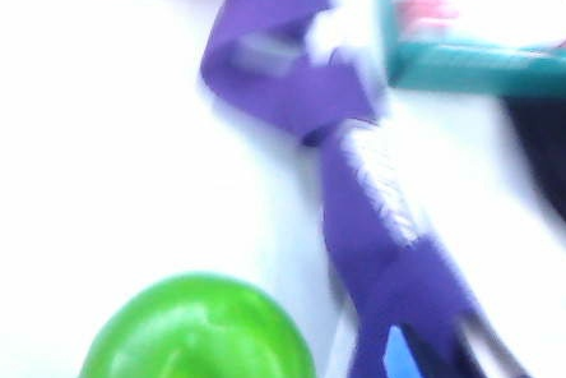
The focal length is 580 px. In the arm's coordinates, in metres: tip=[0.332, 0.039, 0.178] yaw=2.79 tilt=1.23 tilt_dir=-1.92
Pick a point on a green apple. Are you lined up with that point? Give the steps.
Green apple: at (195, 351)
Going straight down, the gripper lands: below the image
Error right in the image ≈ -0.001 m
Error up in the image ≈ 0.022 m
Image right, in the arm's axes = (cos(yaw), sin(yaw)) = (cos(2.79), sin(2.79)) = (-0.939, 0.344)
Image up, in the arm's axes = (-sin(yaw), cos(yaw)) = (-0.344, -0.939)
Move = error right × image right + error up × image up = -0.001 × (-0.939, 0.344) + 0.022 × (-0.344, -0.939) = (-0.007, -0.021) m
New position = tip + move = (0.332, 0.039) + (-0.007, -0.021) = (0.325, 0.018) m
Length of the move = √((-0.007)² + (-0.021)²) = 0.022 m
Lined up (within 0.02 m)? 0.022 ≥ 0.02, so no
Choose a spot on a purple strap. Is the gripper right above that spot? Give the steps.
Purple strap: at (316, 83)
Going straight down, the gripper lands: below the image
Error right in the image ≈ 0.046 m
Error up in the image ≈ 0.133 m
Image right, in the arm's axes = (cos(yaw), sin(yaw)) = (cos(2.79), sin(2.79)) = (-0.939, 0.344)
Image up, in the arm's axes = (-sin(yaw), cos(yaw)) = (-0.344, -0.939)
Move = error right × image right + error up × image up = 0.046 × (-0.939, 0.344) + 0.133 × (-0.344, -0.939) = (-0.089, -0.109) m
New position = tip + move = (0.332, 0.039) + (-0.089, -0.109) = (0.243, -0.070) m
Length of the move = √((-0.089)² + (-0.109)²) = 0.141 m
Lined up (within 0.02 m)? 0.141 ≥ 0.02, so no
